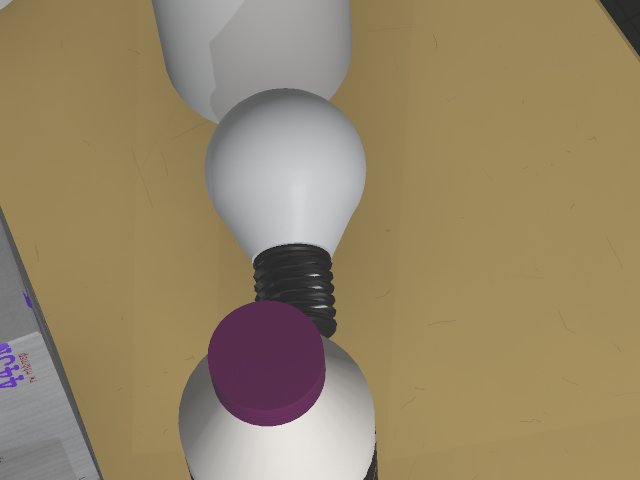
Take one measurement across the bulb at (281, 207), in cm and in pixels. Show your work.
Real size ≈ 4.6 cm
Edge pixels: (208, 193), (348, 220)
Size in the image = √((348 − 208)² + (220 − 193)²) = 143 px
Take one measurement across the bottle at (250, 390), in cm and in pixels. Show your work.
Real size ≈ 5.1 cm
Edge pixels: (183, 390), (369, 390)
Size in the image = 369 − 183 = 186 px
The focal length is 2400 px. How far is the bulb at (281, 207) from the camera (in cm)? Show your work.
Distance from the camera = focal length × real size ÷ size in the image = 2400 × 4.6 ÷ 143 = 77.2 cm
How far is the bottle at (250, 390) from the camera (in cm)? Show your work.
Distance from the camera = focal length × real size ÷ size in the image = 2400 × 5.1 ÷ 186 = 65.8 cm
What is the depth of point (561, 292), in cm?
79.3
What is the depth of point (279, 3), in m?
0.743
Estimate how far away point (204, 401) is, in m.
0.643
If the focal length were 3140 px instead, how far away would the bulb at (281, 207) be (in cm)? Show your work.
Distance from the camera = focal length × real size ÷ size in the image = 3140 × 4.6 ÷ 143 = 101.0 cm
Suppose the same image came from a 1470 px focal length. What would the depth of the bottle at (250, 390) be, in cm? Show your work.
Distance from the camera = focal length × real size ÷ size in the image = 1470 × 5.1 ÷ 186 = 40.3 cm
